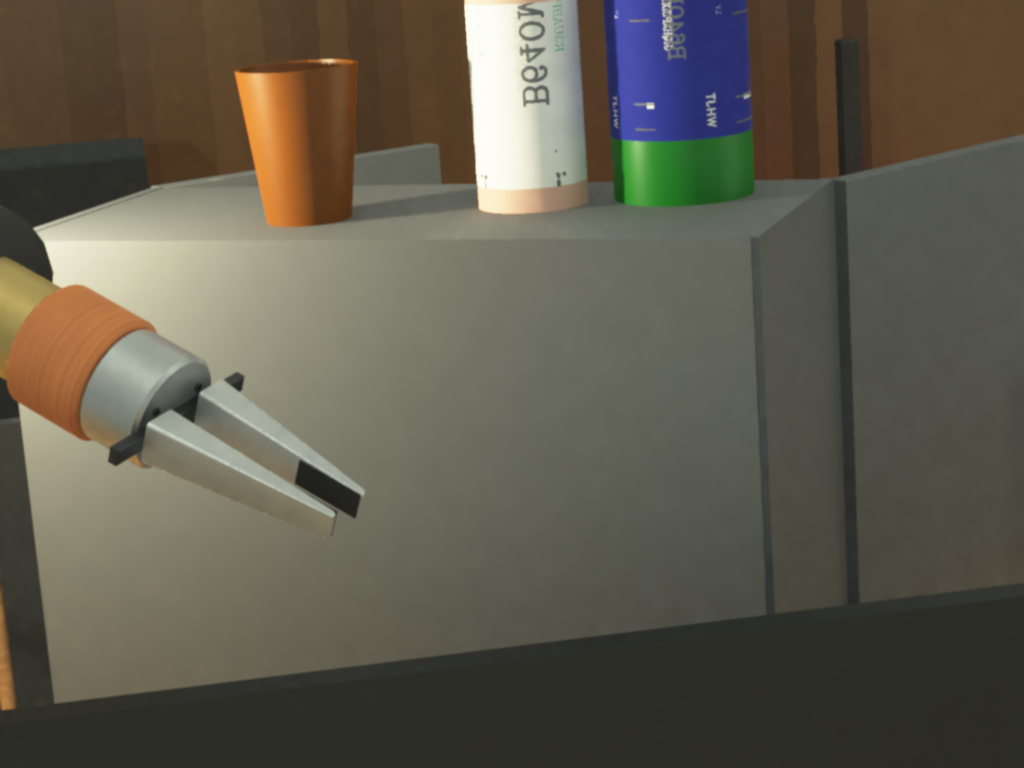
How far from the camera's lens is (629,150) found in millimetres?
1405

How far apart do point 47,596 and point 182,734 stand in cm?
40.0

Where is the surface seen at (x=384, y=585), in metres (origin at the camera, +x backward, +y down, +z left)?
(-1.406, 0.124, 0.078)

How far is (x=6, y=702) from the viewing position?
1660 mm

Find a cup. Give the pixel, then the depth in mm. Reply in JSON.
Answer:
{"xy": [302, 138], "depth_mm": 1397}

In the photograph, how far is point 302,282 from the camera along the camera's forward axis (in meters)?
1.375

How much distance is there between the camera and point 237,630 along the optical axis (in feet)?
4.755

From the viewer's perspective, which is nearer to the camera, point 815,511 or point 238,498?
point 238,498

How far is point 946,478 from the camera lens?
1.569m

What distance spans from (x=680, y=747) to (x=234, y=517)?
1.254 ft

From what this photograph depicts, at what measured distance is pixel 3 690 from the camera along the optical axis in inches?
65.26

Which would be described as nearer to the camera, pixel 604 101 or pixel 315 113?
pixel 315 113

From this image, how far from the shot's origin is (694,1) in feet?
4.491

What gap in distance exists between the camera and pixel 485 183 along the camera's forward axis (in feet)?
4.663

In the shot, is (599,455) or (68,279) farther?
(68,279)

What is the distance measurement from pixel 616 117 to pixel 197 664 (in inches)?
17.22

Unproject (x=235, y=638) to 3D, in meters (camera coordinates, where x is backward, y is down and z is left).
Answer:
(-1.451, 0.161, 0.175)

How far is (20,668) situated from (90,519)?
2.467ft
